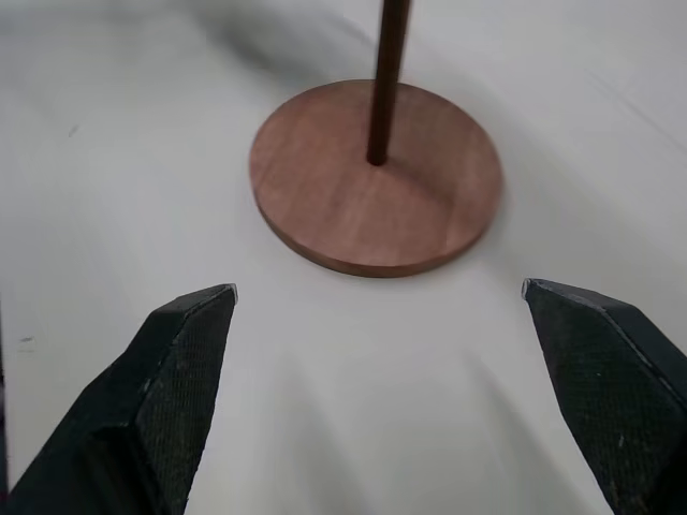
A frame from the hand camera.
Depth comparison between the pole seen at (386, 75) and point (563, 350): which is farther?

the pole seen at (386, 75)

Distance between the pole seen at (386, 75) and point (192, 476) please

6.8 inches

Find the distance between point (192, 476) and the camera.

3.0 inches

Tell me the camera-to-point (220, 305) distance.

3.6 inches

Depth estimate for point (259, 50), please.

12.0 inches

